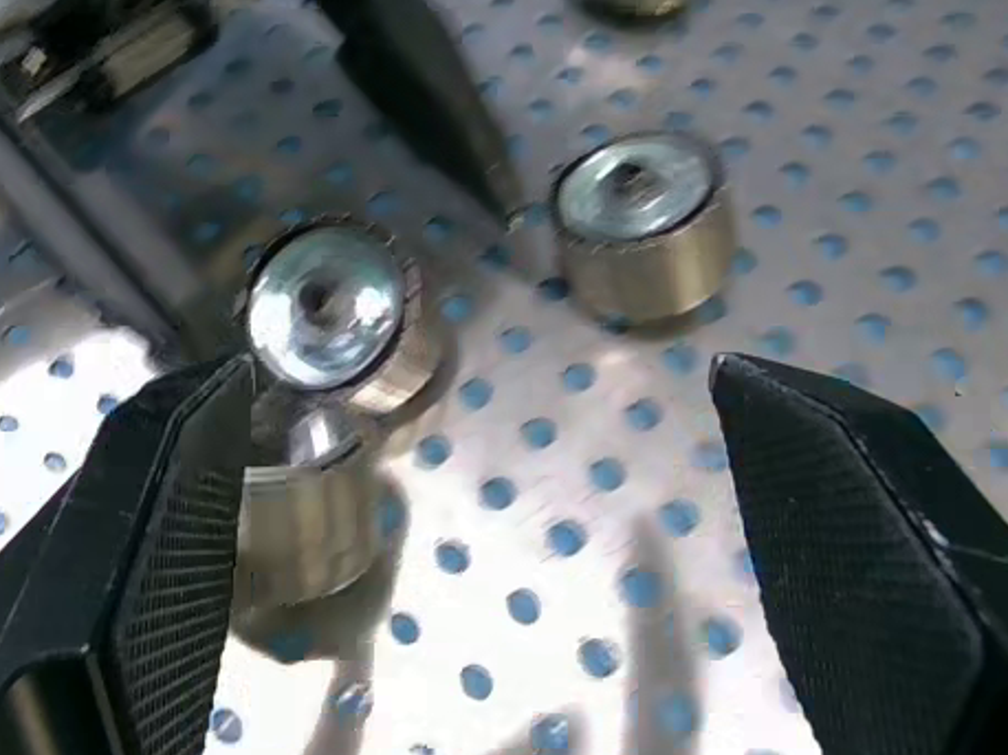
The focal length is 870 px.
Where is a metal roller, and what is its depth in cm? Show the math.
Pixel: (643, 223)
Edge pixels: (627, 135), (661, 317)
Size in pixels = sqrt((661 - 627)^2 + (317 - 135)^2) = 185 px
Real size ≈ 3.9 cm
Distance = focal length * real size / size in pixels = 870 * 3.9 / 185 = 18.3 cm
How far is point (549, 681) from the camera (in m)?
0.145
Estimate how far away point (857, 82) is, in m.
0.218
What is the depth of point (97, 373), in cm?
18.0
